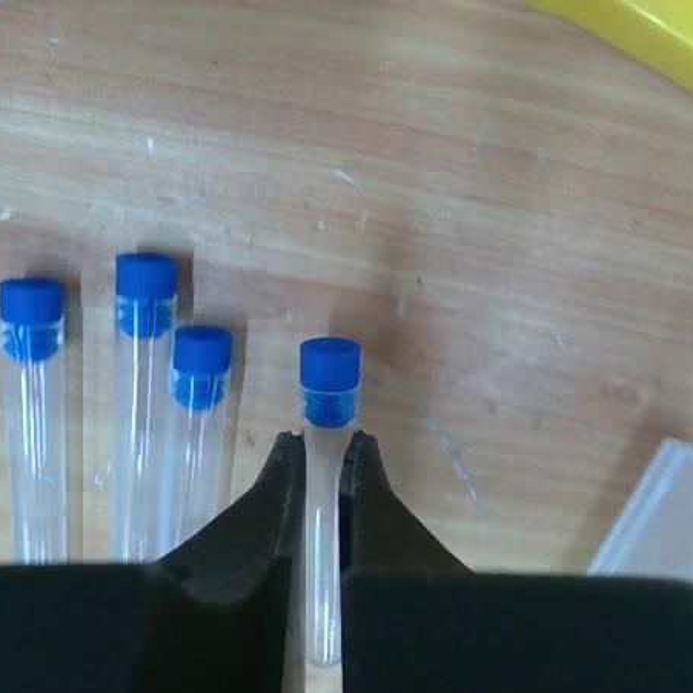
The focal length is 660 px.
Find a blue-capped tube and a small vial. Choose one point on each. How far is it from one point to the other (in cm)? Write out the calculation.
Blue-capped tube: at (200, 354), depth ≈ 14.6 cm
Small vial: at (28, 295), depth ≈ 14.1 cm
Gap across the image ≈ 3.8 cm
Depth gap = 14.6 − 14.1 = 0.5 cm
Distance = √(gap across the image² + depth gap²) = √(3.8² + 0.5²) = 3.8 cm
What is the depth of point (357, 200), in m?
0.143
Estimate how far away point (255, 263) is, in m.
0.148
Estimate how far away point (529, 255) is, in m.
0.146
